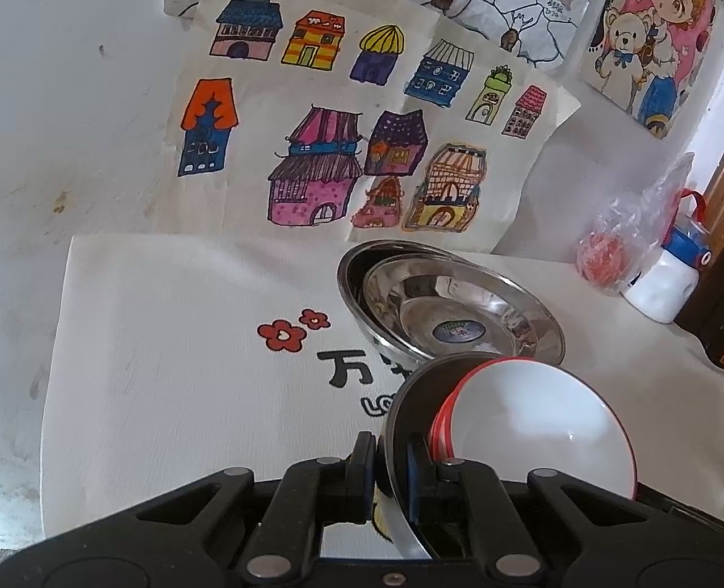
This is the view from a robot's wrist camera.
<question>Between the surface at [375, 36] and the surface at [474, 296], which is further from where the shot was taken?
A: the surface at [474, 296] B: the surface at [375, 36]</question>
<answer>A</answer>
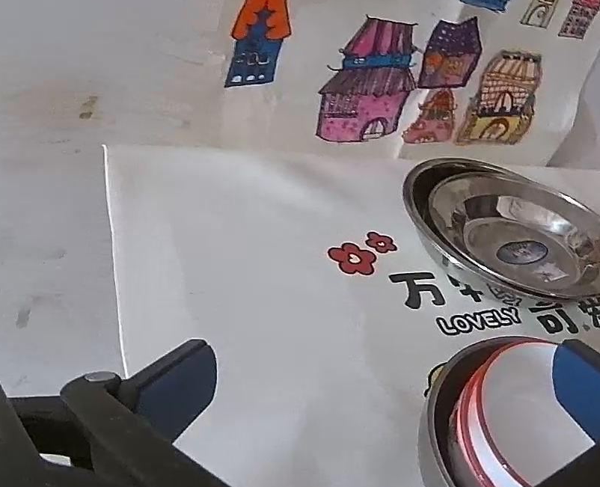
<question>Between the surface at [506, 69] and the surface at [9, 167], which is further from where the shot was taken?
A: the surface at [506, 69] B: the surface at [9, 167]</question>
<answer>A</answer>
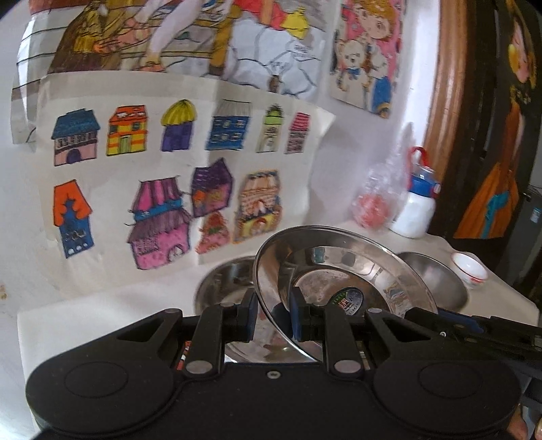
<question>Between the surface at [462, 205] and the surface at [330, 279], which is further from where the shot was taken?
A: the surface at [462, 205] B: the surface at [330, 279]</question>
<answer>A</answer>
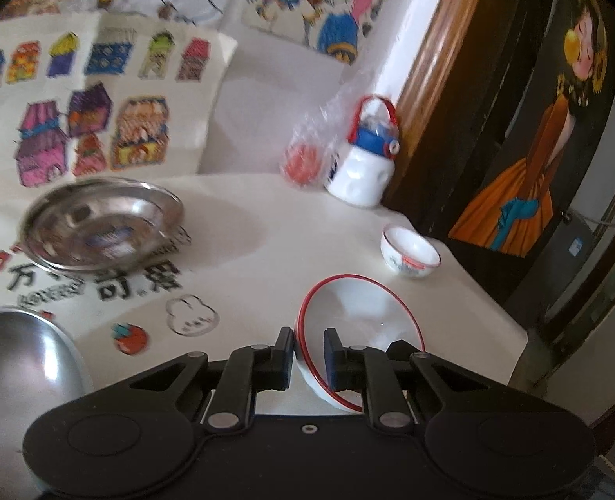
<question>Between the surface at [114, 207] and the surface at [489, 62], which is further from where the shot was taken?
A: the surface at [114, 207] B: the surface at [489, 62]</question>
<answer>B</answer>
